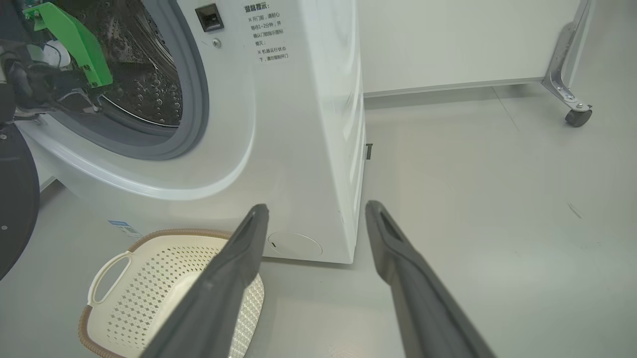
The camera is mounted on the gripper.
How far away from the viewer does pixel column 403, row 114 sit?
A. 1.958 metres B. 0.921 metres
B
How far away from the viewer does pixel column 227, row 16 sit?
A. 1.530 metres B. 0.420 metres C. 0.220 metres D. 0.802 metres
C
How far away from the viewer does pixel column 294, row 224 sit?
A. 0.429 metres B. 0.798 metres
A
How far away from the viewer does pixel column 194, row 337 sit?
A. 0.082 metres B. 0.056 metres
B
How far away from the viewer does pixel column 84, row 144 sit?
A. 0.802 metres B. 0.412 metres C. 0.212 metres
B
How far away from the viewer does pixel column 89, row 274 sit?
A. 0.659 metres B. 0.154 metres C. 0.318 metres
A
